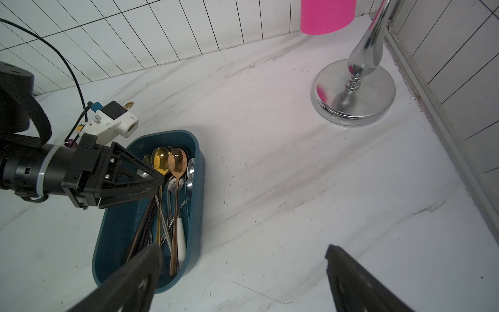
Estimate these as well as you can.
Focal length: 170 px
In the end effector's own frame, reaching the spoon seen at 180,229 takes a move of 11.3 centimeters left, 16.3 centimeters down and 16.2 centimeters forward.
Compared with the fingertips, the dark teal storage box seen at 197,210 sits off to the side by 8.0 centimeters left.
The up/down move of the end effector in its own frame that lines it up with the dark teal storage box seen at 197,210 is 12.9 centimeters down.
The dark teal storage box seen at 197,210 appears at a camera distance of 30.7 centimeters.
